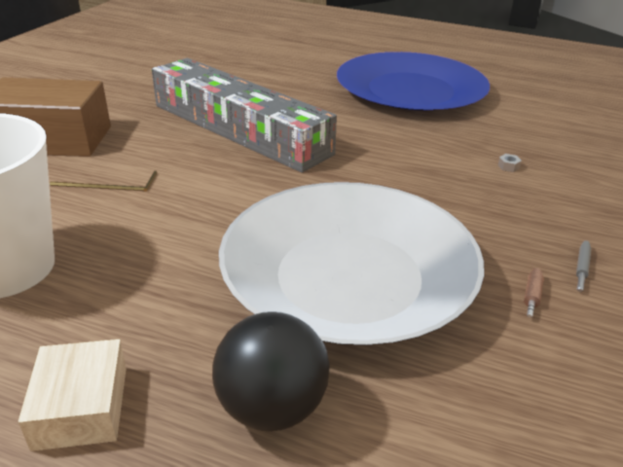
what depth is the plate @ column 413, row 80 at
68.0 cm

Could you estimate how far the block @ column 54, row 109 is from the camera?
50.4 cm

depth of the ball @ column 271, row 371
27.2 cm

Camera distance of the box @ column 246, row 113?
52.7 cm

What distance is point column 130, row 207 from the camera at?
46.7 cm

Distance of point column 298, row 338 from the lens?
28.3 cm

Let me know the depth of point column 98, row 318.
36.9 cm

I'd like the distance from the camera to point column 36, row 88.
53.3 cm

